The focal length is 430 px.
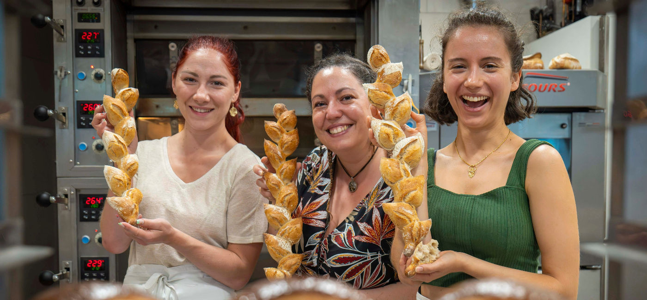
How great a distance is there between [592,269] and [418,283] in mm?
2165

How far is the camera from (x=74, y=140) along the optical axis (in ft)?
7.90

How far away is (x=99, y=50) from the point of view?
2.39 m

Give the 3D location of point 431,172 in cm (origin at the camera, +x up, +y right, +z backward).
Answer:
(-7, 35, -142)

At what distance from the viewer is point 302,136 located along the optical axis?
2.71m

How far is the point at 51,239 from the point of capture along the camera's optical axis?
264 cm

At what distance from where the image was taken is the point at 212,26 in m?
2.61

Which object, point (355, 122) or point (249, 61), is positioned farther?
point (249, 61)

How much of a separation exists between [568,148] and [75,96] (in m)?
2.99

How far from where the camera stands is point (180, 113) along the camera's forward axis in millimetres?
2580

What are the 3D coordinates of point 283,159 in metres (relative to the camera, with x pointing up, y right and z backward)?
(-0.04, -0.15, -1.64)

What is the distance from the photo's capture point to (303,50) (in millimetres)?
2678

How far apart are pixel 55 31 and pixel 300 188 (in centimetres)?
170

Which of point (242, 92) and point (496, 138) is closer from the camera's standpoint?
point (496, 138)

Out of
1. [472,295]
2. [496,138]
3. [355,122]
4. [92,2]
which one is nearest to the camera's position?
[472,295]

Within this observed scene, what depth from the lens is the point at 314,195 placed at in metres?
1.67

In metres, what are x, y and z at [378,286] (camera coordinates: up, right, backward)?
(-0.48, 0.19, -1.51)

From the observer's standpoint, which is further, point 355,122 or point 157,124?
point 157,124

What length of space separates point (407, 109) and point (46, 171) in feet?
7.87

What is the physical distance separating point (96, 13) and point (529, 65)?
2.62m

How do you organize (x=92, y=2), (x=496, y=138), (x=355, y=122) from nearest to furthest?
(x=496, y=138) < (x=355, y=122) < (x=92, y=2)

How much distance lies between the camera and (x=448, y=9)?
3.68 m

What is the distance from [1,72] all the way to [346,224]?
137 cm
